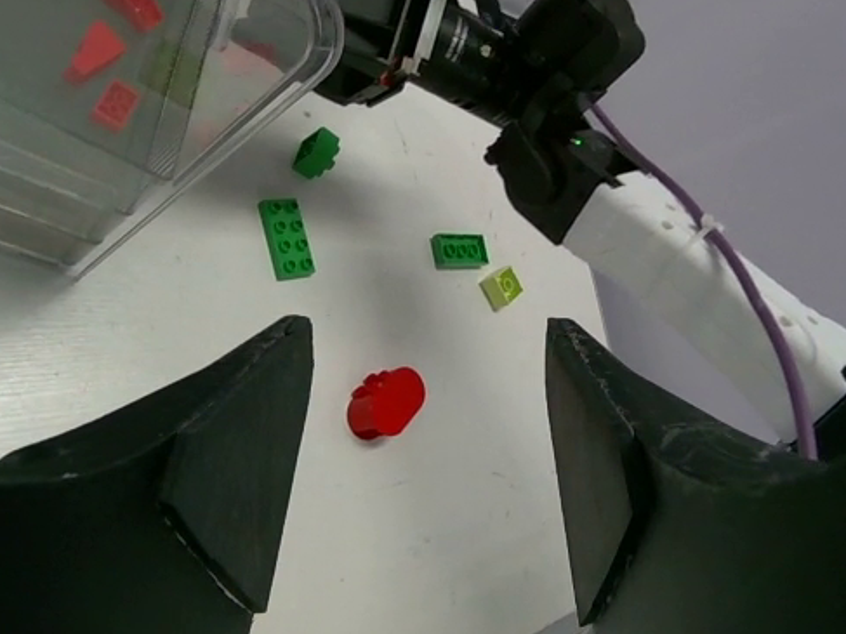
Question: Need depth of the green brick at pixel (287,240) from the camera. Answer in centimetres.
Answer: Roughly 54.1 cm.

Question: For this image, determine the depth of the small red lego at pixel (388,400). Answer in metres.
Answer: Roughly 0.535 m.

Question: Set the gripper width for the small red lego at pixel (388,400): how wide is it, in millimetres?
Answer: Roughly 62 mm.

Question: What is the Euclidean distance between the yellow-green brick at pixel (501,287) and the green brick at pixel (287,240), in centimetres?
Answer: Roughly 23.6 cm.

